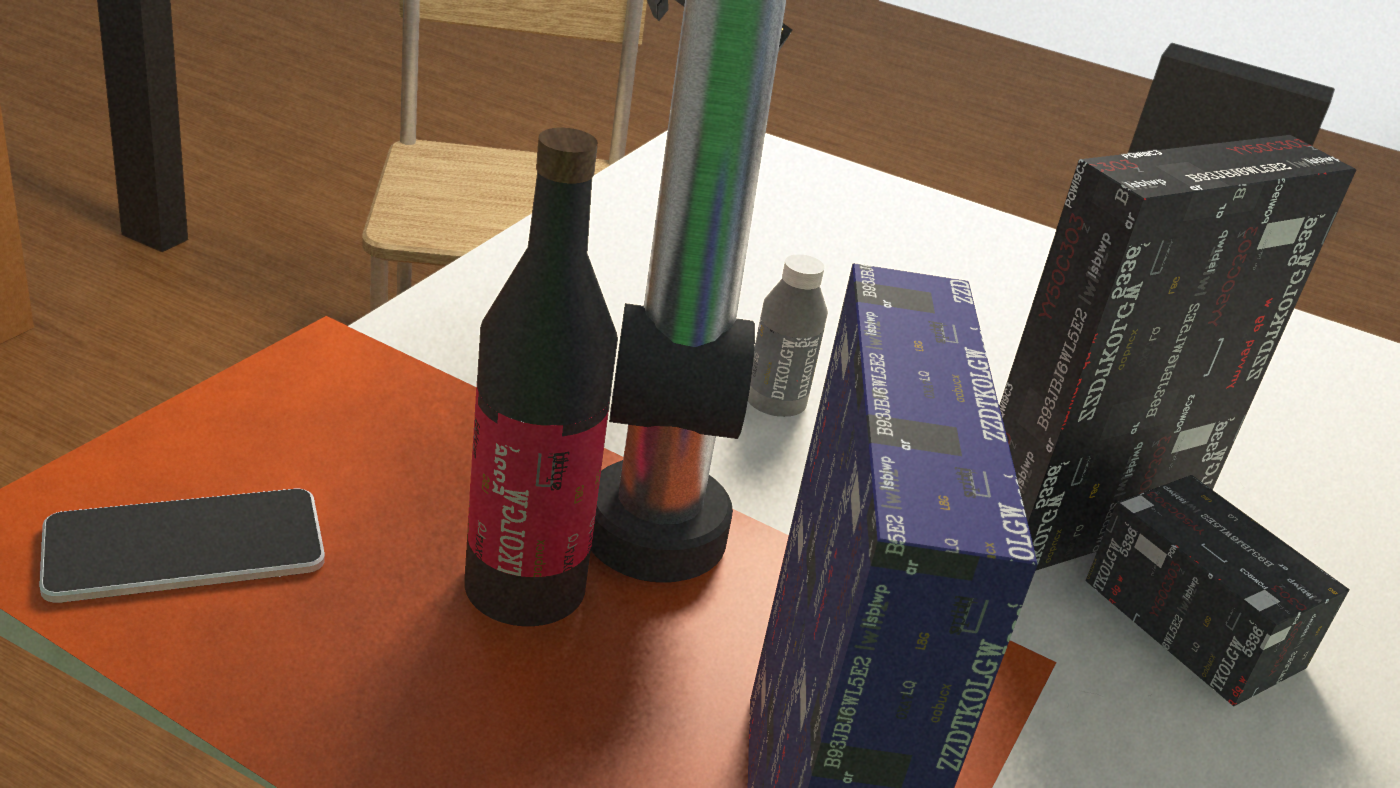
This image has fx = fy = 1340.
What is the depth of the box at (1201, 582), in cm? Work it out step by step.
Physical size: about 15.2 cm
Endpoints: (1111, 516), (1309, 661)
Apparent size = sqrt((1309 - 1111)^2 + (661 - 516)^2) = 245 px
Distance = focal length * physical size / apparent size = 1340 * 15.2 / 245 = 83.1 cm
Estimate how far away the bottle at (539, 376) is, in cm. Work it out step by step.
Physical size: about 7.4 cm
Endpoints: (477, 371), (611, 382)
Apparent size = sqrt((611 - 477)^2 + (382 - 371)^2) = 134 px
Distance = focal length * physical size / apparent size = 1340 * 7.4 / 134 = 74.0 cm
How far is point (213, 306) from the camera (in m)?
2.74
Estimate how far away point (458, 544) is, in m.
0.86
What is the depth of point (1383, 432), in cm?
115.7
